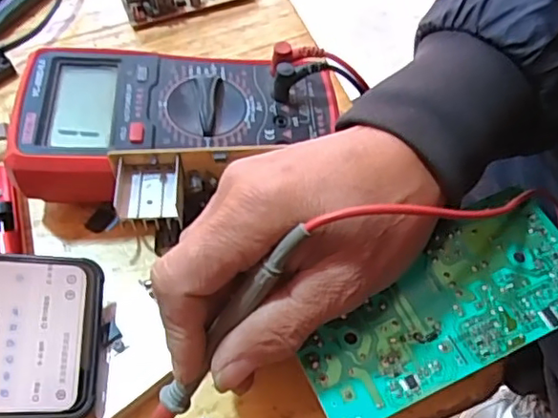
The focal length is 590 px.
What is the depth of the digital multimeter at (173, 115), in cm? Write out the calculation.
Endpoints: (10, 117), (335, 127)
Physical size: about 19.1 cm
Apparent size = sqrt((335 - 10)^2 + (127 - 117)^2) = 325 px
Depth = focal length * physical size / apparent size = 590 * 19.1 / 325 = 34.7 cm
